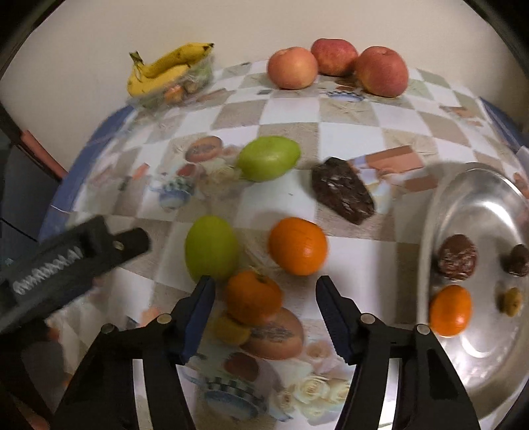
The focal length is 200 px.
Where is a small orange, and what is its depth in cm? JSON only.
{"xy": [296, 242], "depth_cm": 11.5}
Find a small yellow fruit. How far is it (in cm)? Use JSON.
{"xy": [234, 333], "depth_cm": 11.4}
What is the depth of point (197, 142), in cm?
22.6
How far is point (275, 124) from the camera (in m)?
0.201
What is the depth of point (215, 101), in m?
0.263
